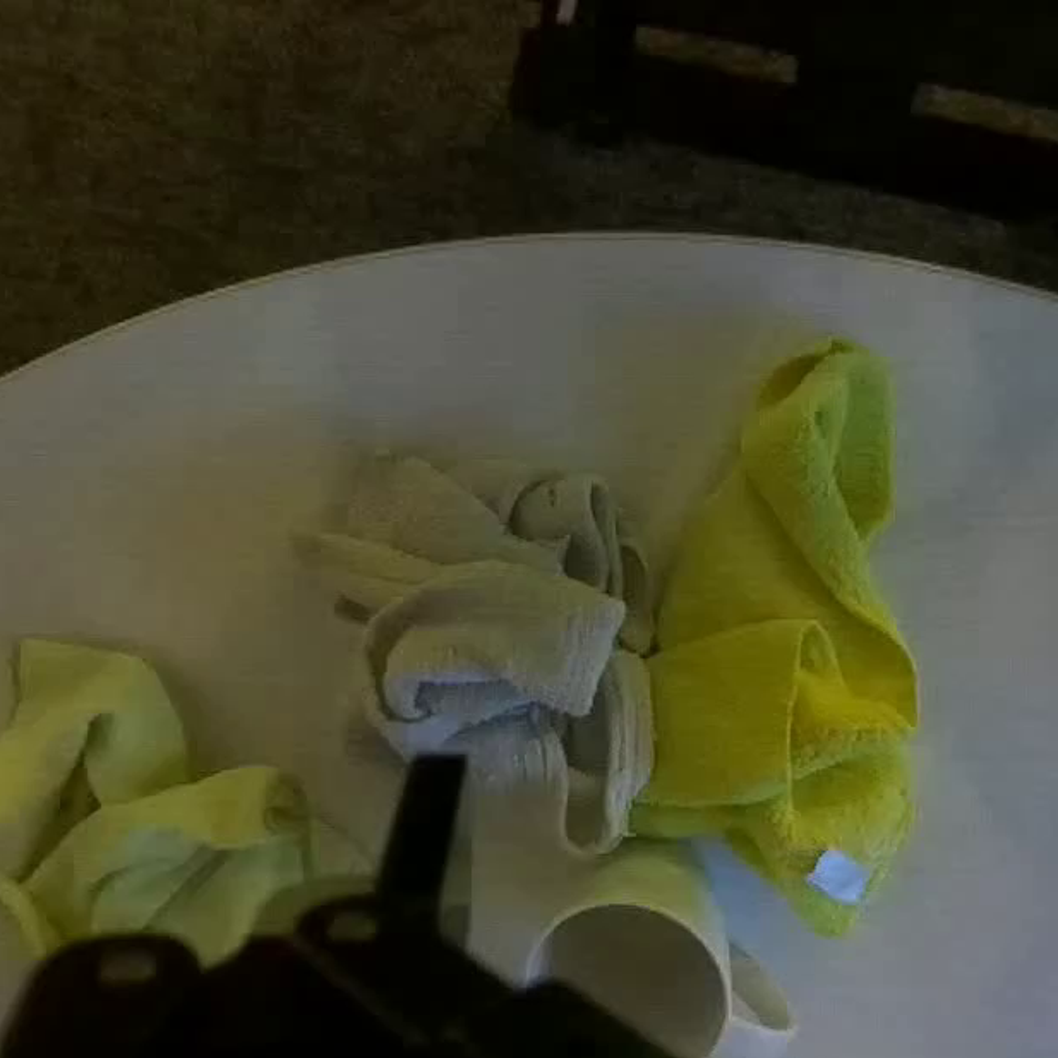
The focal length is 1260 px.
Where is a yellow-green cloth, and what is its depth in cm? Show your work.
Pixel: (784, 674)
Edges: (765, 874), (823, 346)
Span in the image = √((823 − 765)² + (874 − 346)²) = 531 px
Physical span ≈ 22.0 cm
Distance from the camera = focal length × physical span ÷ span in the image = 1260 × 22.0 ÷ 531 = 52.2 cm
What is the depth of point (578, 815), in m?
0.538
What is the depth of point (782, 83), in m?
1.113
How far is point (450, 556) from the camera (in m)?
0.539
